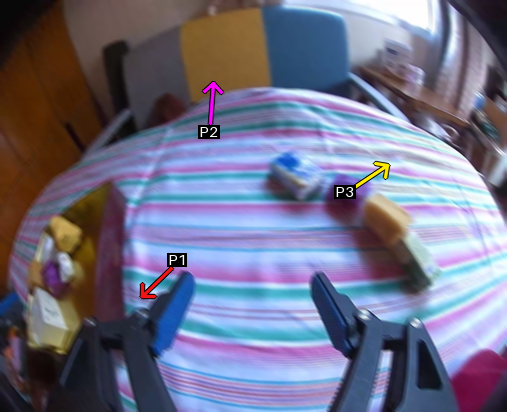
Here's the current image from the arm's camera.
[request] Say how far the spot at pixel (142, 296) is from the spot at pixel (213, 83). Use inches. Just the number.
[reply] 34.5
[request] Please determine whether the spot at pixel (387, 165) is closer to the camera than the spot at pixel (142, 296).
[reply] No
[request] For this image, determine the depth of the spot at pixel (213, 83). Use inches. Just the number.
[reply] 27.8
